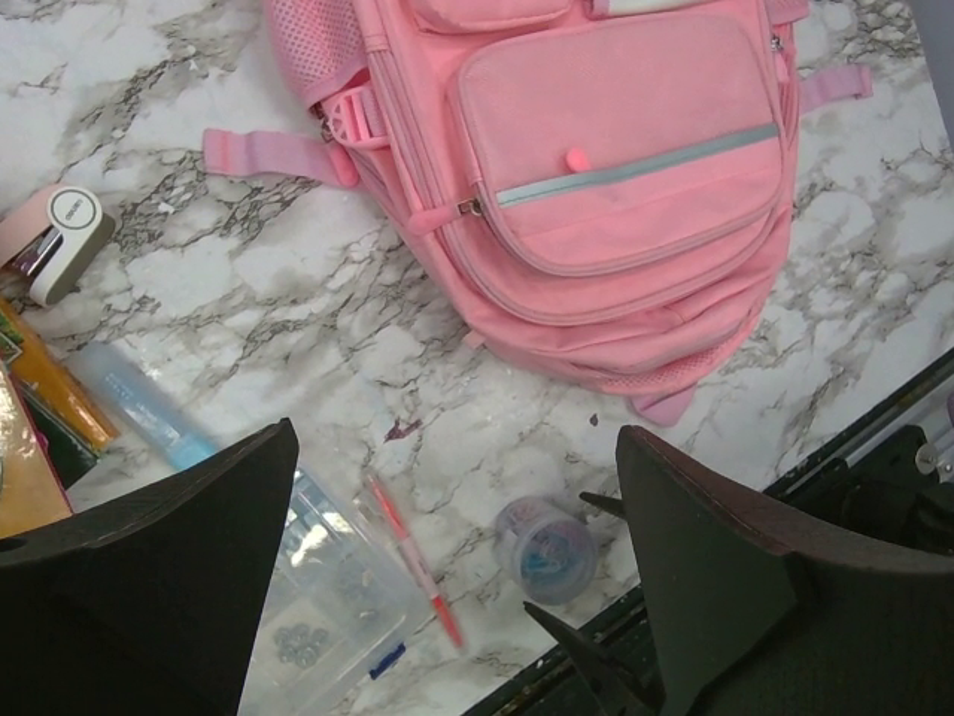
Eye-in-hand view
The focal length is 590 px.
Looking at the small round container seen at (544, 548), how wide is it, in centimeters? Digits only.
5.4
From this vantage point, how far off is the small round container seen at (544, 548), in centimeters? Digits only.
38.2
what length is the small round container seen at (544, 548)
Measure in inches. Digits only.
3.0
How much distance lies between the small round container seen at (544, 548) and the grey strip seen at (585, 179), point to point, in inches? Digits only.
9.2
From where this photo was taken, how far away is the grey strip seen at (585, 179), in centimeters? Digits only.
34.8
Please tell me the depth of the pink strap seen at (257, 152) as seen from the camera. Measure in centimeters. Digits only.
35.4
